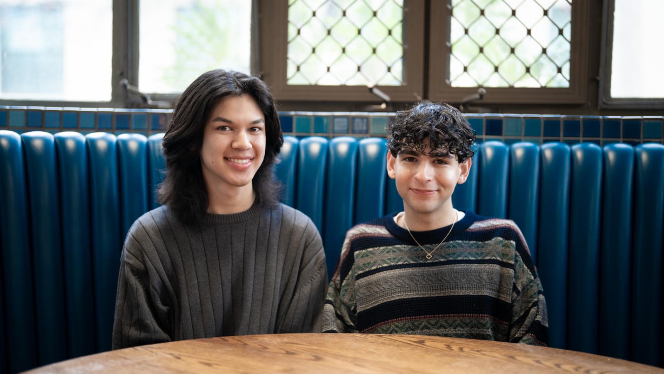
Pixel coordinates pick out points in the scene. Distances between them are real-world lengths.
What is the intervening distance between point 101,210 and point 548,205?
1551mm

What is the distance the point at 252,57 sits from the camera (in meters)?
2.48

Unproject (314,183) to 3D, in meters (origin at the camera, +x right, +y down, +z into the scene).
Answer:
(-0.06, -0.01, 2.01)

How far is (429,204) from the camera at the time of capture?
1.58 metres

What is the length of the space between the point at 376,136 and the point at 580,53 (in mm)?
909

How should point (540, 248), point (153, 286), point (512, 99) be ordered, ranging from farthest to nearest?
point (512, 99) > point (540, 248) > point (153, 286)

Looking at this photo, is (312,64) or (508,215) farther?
(312,64)

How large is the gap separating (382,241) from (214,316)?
0.55 m

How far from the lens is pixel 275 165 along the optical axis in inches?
75.5

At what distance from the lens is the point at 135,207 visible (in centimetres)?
203

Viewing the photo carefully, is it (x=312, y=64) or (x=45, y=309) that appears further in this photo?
(x=312, y=64)

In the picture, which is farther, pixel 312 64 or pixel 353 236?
pixel 312 64

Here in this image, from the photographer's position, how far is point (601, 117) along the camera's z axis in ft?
7.14

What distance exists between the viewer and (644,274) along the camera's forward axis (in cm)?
187

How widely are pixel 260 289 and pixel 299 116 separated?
2.69 ft

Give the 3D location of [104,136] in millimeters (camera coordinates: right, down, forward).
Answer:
(-827, -183, 2068)

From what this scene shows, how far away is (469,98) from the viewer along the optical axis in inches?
91.3

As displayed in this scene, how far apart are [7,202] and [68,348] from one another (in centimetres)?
55

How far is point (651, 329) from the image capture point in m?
1.85

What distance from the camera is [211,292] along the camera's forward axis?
168 cm

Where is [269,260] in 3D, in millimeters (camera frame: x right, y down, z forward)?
(-189, 224, 1732)

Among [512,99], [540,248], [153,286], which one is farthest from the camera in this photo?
[512,99]

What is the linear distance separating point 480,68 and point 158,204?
1.42 meters
